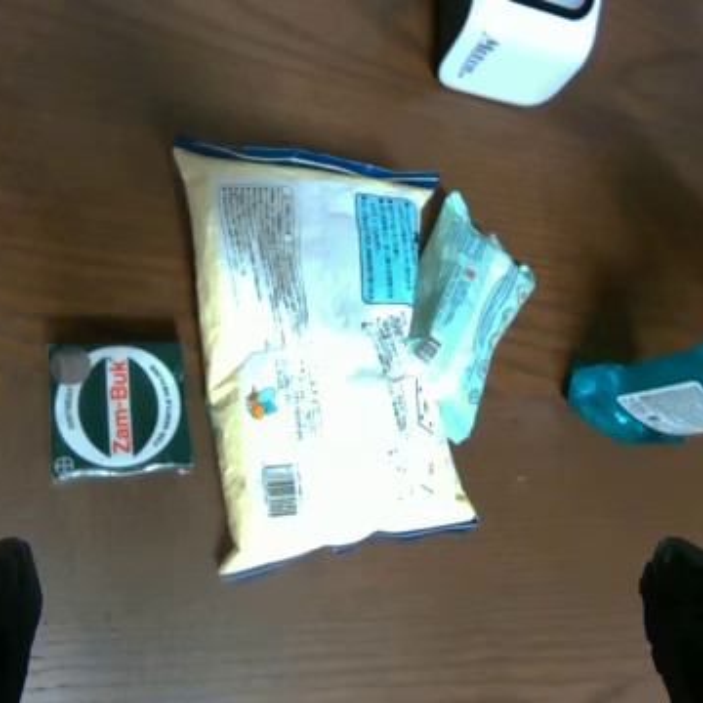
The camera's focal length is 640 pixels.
Should the hand be moved left or right to match up with the small green square Zam-Buk tin at x=120, y=381?
left

The small green square Zam-Buk tin at x=120, y=381: how far in front of the fingers, along the direction the hand points? (Unit: cm) Round it.
19 cm

